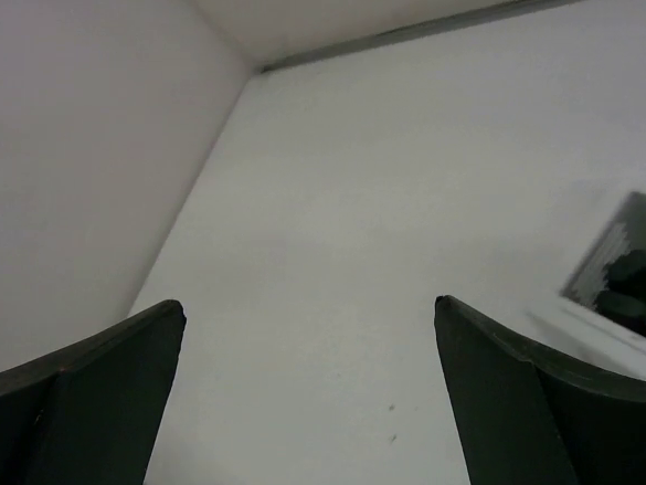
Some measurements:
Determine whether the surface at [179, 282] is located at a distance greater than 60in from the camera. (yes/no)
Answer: no
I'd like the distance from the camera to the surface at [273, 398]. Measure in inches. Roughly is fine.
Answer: 19in or so.
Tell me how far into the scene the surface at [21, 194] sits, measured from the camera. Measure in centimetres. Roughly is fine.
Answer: About 63cm from the camera.
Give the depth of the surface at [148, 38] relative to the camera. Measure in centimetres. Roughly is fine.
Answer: About 72cm.
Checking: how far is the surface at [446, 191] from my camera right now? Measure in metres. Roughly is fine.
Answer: Depth: 0.48m.
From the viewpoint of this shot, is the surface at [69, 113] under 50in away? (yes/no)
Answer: yes
